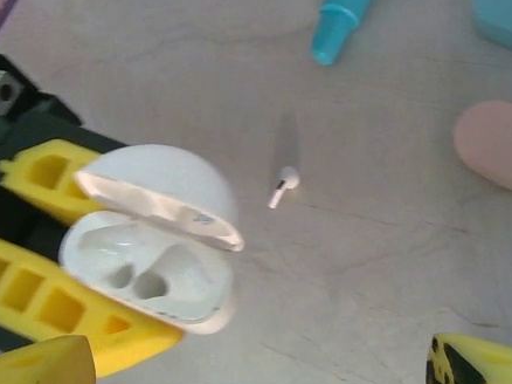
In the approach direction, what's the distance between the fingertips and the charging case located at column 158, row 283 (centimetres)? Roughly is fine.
3 centimeters
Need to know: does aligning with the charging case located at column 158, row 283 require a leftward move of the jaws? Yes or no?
yes
